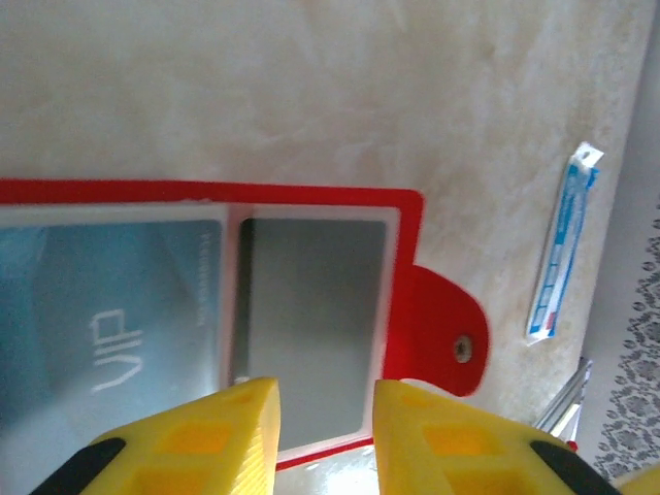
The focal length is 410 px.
Range to the point at x=374, y=250? Use meters. Round it. Answer in JSON. Answer: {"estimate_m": 0.15}
Find the depth of the point at x=195, y=175. Use meters. Round it. Answer in JSON. Answer: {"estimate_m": 0.12}
Compute the norm of the vector from the point at x=195, y=175 to the point at x=187, y=268. Use meters. Round it. Answer in JSON. Answer: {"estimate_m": 0.03}
What's the depth to the point at x=632, y=367? Use meters. Round it. Answer in JSON. Answer: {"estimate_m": 0.58}
From where the camera is, is the point at x=301, y=279 the more distant one compared to the point at x=107, y=421? Answer in JSON. Answer: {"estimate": true}
What's the depth to the point at x=187, y=268? Use meters. Round it. Answer in JSON. Answer: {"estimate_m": 0.11}
